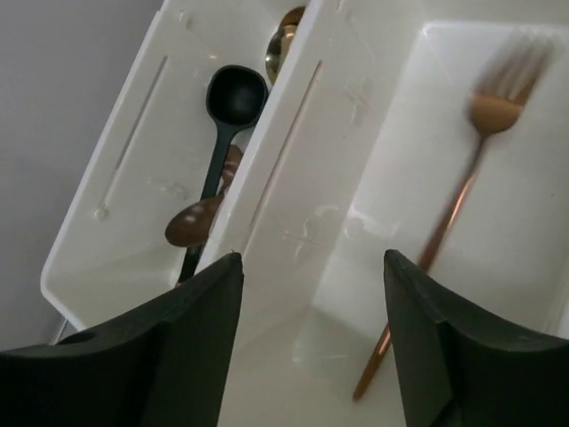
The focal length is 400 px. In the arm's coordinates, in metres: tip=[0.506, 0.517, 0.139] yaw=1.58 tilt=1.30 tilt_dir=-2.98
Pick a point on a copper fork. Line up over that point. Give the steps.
Copper fork: pixel (473, 165)
Spot straight below the gripper: (400, 296)
Error right in the image ≈ 0.051 m
Error up in the image ≈ 0.066 m
Image right, in the arm's axes = (cos(yaw), sin(yaw)) = (cos(1.58), sin(1.58)) = (-0.009, 1.000)
Image up, in the arm's axes = (-sin(yaw), cos(yaw)) = (-1.000, -0.009)
Move = error right × image right + error up × image up = 0.051 × (-0.009, 1.000) + 0.066 × (-1.000, -0.009) = (-0.066, 0.050) m
Goal = tip + move = (0.506, 0.517) + (-0.066, 0.050) = (0.440, 0.567) m
Length of the move = √((-0.066)² + 0.050²) = 0.083 m
Lined up before moving (within 0.02 m)? 0.083 ≥ 0.02, so no
